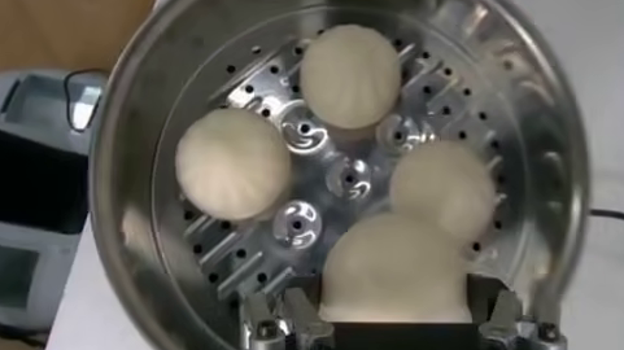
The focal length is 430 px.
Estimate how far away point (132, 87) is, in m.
0.26
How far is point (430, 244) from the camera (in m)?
0.23
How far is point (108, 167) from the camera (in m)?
0.24
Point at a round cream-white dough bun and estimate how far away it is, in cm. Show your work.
Pixel: (349, 70)
Opposite edges: (350, 25), (350, 128)
Size in pixels = 128 - 25 = 103 px
Actual size ≈ 7.4 cm
Depth = focal length · actual size / size in pixels = 430 · 7.4 / 103 = 30.9 cm
